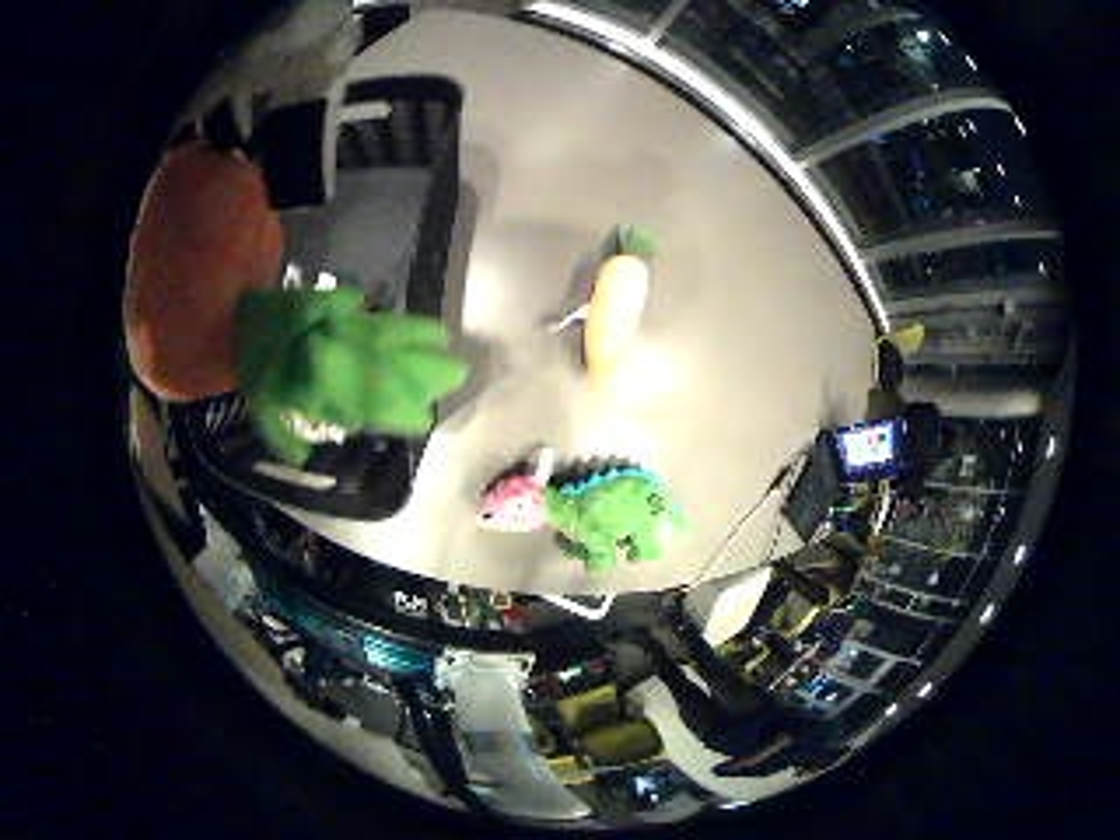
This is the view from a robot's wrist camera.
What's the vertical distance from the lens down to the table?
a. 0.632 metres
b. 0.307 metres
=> b. 0.307 metres
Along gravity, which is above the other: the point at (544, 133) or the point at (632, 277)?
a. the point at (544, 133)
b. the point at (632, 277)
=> b. the point at (632, 277)
